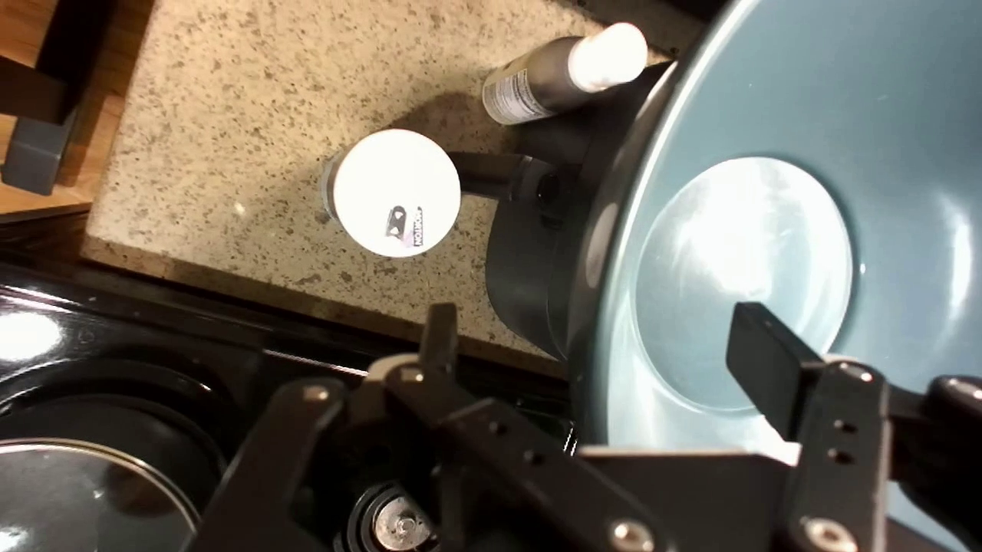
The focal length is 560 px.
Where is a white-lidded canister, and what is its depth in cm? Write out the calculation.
Location: (390, 181)
Edges: (353, 145), (440, 240)
Span in the image = √((440 − 353)² + (240 − 145)²) = 129 px
True span ≈ 8.4 cm
Distance from the camera = focal length × true span ÷ span in the image = 560 × 8.4 ÷ 129 = 36.5 cm
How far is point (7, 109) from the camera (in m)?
0.825
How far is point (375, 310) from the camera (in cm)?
52.2
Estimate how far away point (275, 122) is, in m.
0.470
